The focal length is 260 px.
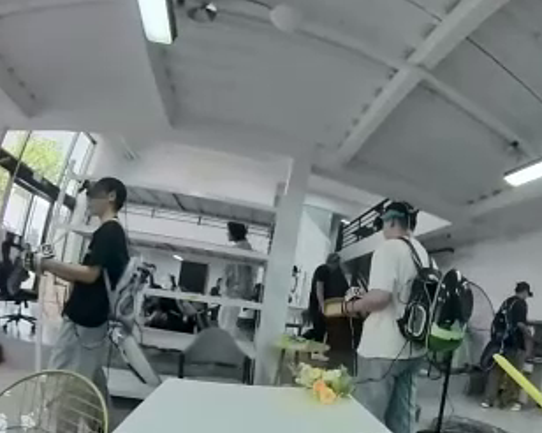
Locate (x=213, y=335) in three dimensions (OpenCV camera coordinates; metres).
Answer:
(-0.487, 0.876, 2.017)

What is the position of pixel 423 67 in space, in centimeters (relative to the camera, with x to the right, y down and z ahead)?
(89.0, -106.4, 159.4)

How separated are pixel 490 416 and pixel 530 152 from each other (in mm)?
3071

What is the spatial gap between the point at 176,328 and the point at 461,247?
4.990 metres

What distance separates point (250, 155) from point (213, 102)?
68.7 centimetres

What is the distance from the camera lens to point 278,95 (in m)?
2.657

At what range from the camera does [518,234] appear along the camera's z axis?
3112mm

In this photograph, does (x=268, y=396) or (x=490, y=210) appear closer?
(x=268, y=396)

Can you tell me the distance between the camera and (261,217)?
2.734 meters

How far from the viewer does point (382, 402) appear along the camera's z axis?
101.9cm

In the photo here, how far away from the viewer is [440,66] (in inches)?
66.80

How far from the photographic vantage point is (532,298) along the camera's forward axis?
248.9cm

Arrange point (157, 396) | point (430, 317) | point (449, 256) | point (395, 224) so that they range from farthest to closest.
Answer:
point (449, 256) > point (395, 224) > point (430, 317) > point (157, 396)

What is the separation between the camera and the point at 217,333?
2031 millimetres

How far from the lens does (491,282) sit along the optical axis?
329.6cm

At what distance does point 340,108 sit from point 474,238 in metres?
3.579

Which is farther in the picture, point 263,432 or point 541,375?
point 541,375

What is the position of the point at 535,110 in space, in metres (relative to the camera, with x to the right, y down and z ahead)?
(1.944, -1.084, 1.520)

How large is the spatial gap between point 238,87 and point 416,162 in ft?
6.598

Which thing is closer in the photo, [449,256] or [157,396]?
[157,396]

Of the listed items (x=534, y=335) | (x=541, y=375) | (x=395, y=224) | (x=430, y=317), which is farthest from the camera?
(x=534, y=335)

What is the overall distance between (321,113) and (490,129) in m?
1.607

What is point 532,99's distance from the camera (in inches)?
58.18
